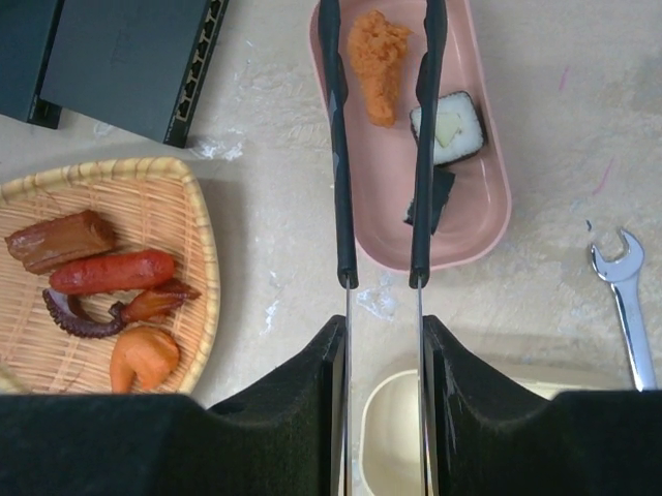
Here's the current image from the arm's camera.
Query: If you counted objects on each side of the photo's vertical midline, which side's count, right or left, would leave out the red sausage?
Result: right
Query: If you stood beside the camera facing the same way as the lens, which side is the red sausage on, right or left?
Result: left
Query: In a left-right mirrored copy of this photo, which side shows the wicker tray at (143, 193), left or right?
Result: right
